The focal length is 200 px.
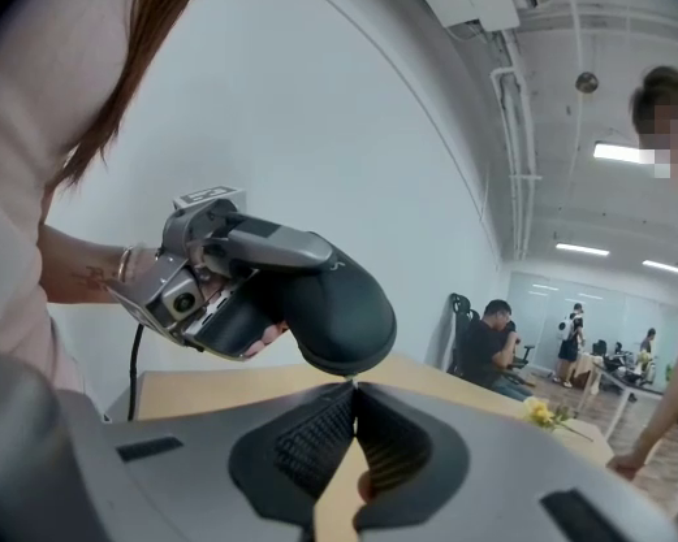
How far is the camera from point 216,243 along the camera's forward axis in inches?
5.49

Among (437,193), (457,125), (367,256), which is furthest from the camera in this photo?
(457,125)

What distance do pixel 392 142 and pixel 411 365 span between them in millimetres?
994

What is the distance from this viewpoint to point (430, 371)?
72.6 cm

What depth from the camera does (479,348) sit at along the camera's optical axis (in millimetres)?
1081

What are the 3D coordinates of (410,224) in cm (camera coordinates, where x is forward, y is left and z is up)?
(93.7, -35.5, 23.9)

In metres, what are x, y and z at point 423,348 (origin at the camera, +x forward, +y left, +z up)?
(1.249, -0.595, -0.553)

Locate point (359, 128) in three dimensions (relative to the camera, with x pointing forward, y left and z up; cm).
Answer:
(65.4, -6.8, 54.0)

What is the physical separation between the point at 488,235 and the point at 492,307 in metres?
1.542

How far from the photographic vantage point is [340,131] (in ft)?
1.986

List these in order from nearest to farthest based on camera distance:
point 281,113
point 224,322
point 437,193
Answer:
point 224,322 → point 281,113 → point 437,193

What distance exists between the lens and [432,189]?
1055 mm

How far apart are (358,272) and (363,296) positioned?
0.021 metres

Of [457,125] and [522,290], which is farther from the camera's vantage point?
[522,290]

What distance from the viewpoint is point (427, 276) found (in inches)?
44.28

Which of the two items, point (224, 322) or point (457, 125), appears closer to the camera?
point (224, 322)

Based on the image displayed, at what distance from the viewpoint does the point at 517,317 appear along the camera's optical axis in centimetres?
332.7

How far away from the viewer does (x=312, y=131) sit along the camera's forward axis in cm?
54.4

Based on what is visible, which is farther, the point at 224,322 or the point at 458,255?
the point at 458,255

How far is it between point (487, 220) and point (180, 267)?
284.4 cm

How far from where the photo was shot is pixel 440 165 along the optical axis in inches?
43.18

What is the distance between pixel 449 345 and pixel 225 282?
2023 millimetres

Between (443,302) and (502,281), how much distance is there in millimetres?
3790
